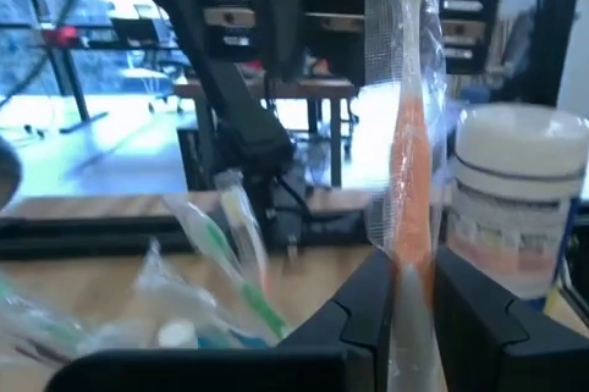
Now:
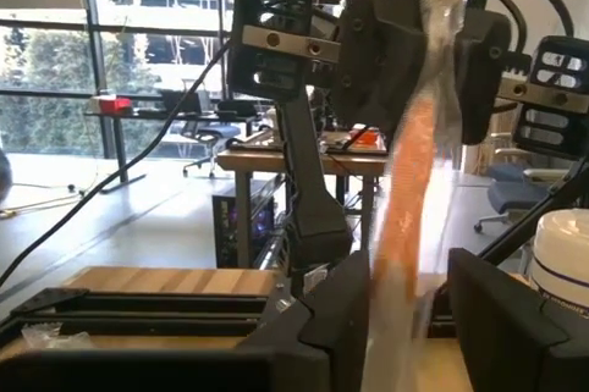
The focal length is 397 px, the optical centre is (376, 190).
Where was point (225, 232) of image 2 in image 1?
[195, 166]
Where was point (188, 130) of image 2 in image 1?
[148, 61]
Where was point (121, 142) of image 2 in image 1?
[75, 77]
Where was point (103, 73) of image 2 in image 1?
[42, 0]
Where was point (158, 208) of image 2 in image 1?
[124, 145]
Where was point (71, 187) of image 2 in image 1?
[28, 127]
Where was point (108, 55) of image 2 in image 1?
out of view
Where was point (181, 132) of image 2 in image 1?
[141, 64]
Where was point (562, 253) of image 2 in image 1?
[478, 145]
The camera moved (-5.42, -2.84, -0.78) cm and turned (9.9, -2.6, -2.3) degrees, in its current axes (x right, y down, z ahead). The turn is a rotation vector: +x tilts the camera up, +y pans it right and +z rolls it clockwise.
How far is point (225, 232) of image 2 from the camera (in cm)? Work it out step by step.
In image 1: (195, 166)
Lens distortion: small
Without the rotation = (195, 166) rotated by (-9.9, 2.6, 2.3) degrees = (216, 228)
Shift in x = 216 − 225 = -9 px, too small to triangulate
Estimated depth ≈ 227.8 cm
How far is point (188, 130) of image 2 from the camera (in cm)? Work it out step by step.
In image 1: (148, 61)
Lens distortion: small
Without the rotation = (148, 61) rotated by (-9.9, 2.6, 2.3) degrees = (184, 128)
Shift in x = 184 − 188 = -4 px, too small to triangulate
Estimated depth ≈ 400.3 cm
